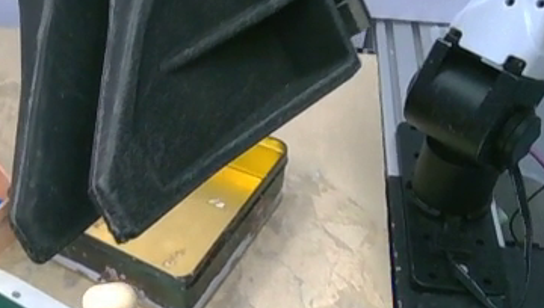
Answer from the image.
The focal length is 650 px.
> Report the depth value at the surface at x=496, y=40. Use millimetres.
466 mm
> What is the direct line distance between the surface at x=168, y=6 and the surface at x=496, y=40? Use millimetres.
366 mm
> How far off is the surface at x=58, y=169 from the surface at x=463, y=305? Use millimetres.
419 mm
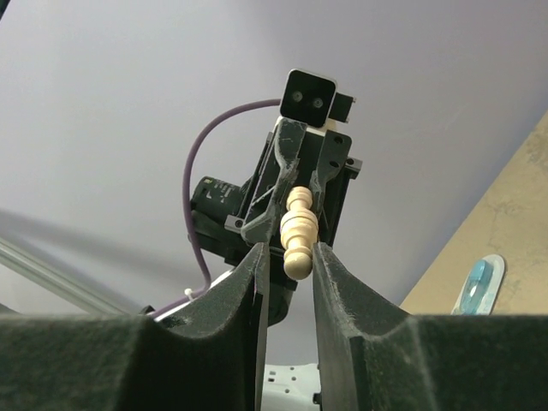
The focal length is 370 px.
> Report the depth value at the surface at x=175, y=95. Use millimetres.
692 mm
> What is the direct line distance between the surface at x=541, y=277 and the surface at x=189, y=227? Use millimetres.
425 mm
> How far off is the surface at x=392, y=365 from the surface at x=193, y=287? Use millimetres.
767 mm
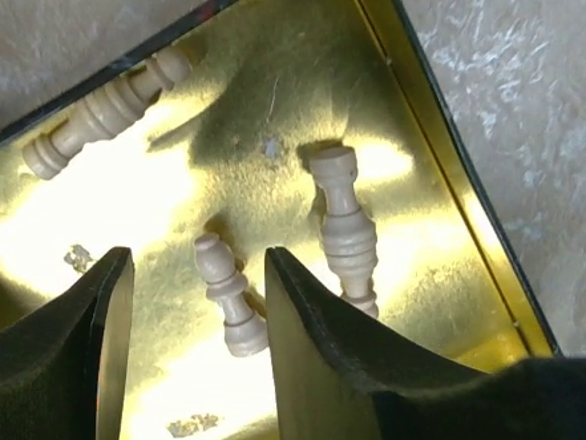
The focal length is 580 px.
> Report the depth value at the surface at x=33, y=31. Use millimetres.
169 mm
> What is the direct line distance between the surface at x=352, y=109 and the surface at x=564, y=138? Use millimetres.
66 mm
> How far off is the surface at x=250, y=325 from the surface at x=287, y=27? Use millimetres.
95 mm
